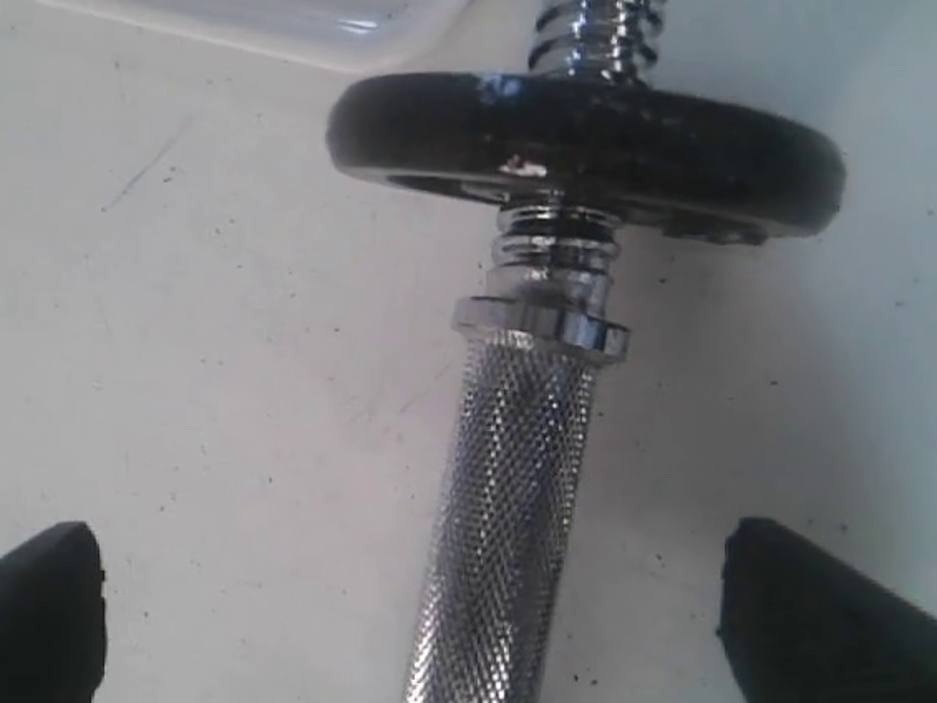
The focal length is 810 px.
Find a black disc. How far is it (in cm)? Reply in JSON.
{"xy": [692, 166], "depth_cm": 11.1}
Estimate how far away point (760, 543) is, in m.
0.11
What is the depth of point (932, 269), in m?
0.17
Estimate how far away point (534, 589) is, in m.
0.14
